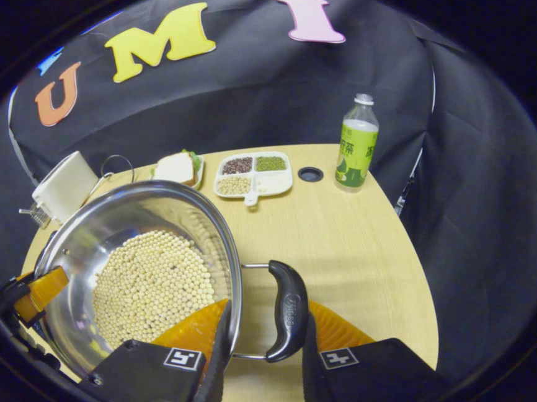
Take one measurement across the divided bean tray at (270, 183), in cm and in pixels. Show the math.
Actual size ~ 16.7 cm
Edges: (214, 182), (292, 175)
Apparent size = sqrt((292 - 214)**2 + (182 - 175)**2) = 78 px
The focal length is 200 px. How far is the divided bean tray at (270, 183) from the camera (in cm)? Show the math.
Distance = focal length * actual size / apparent size = 200 * 16.7 / 78 = 42.8 cm
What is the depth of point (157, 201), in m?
0.20
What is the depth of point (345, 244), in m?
0.30
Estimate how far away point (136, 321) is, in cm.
15.8
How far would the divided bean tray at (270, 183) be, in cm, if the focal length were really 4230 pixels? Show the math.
Distance = focal length * actual size / apparent size = 4230 * 16.7 / 78 = 905.7 cm
